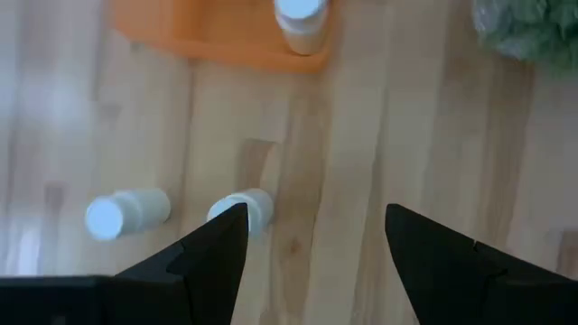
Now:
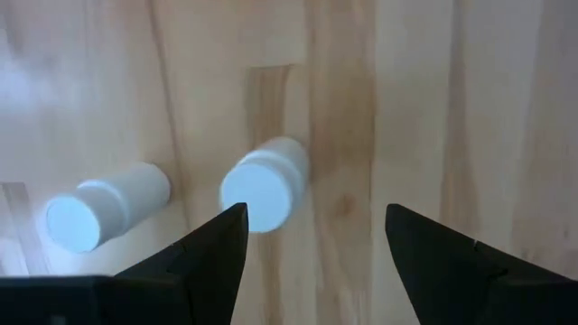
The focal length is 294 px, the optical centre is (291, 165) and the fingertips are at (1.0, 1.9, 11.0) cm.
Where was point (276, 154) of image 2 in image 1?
[249, 199]
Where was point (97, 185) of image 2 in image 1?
[127, 195]
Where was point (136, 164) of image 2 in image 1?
[152, 188]
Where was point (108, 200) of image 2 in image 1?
[132, 207]
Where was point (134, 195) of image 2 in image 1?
[147, 208]
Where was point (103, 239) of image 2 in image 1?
[122, 233]
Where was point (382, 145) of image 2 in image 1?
[325, 207]
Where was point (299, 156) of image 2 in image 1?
[267, 204]
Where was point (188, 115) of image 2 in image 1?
[197, 161]
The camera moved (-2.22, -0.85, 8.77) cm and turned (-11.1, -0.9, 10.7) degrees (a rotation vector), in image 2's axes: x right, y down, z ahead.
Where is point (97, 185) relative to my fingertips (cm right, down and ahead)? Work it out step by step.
Same point in image 1: (127, 195)
Lens distortion: small
With the camera's turn undone = (127, 195) rotated by (11.1, 0.9, -10.7) degrees = (138, 167)
Parallax in x = 138 − 97 = 41 px
Pixels from centre = 138 − 291 = -153 px
Depth = (focal length × move right − pixels from centre × move ahead) ÷ parallax = (294 × (-2.22) − (-153) × 8.77) ÷ 41 = (-652.68 − (-1341.81)) ÷ 41 = 689.13 ÷ 41 = 16.8 cm
Right of the camera = (x − centre x) × depth ÷ focal length = (97 − 291) × 16.8 ÷ 294 = -11.1 cm
Down from the camera = (y − centre y) × depth ÷ focal length = (185 − 165) × 16.8 ÷ 294 = 1.1 cm
Offset = (right, down, depth) − fingertips = (-11.1, 1.1, 16.8) − (1.0, 1.9, 11.0) = (-12.1, -0.8, 5.8) cm
Between the fingers? no
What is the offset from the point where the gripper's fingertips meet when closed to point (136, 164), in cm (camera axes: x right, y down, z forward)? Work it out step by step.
Same point in image 1: (152, 188)
Lens distortion: small
With the camera's turn undone = (152, 188) rotated by (11.1, 0.9, -10.7) degrees = (160, 156)
Parallax in x = 160 − 136 = 24 px
Pixels from centre = 160 − 291 = -131 px
Depth = (focal length × move right − pixels from centre × move ahead) ÷ parallax = (294 × (-2.22) − (-131) × 8.77) ÷ 24 = (-652.68 − (-1148.87)) ÷ 24 = 496.19 ÷ 24 = 20.7 cm
Right of the camera = (x − centre x) × depth ÷ focal length = (136 − 291) × 20.7 ÷ 294 = -10.9 cm
Down from the camera = (y − centre y) × depth ÷ focal length = (164 − 165) × 20.7 ÷ 294 = -0.1 cm
Offset = (right, down, depth) − fingertips = (-10.9, -0.1, 20.7) − (1.0, 1.9, 11.0) = (-11.9, -2.0, 9.7) cm
Between the fingers? no
